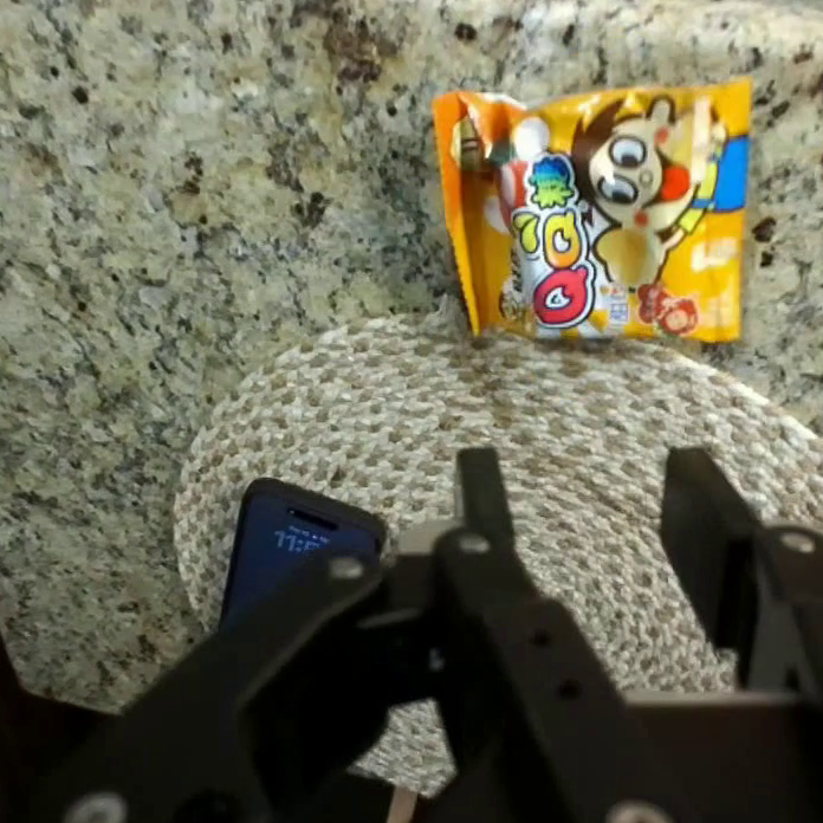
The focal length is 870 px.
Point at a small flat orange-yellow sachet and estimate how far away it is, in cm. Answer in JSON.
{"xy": [603, 219], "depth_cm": 30.6}
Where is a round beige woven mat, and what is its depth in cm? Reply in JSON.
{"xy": [368, 402], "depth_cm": 40.2}
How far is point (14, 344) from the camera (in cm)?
42.9
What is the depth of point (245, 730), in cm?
9.6
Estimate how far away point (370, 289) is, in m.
0.371
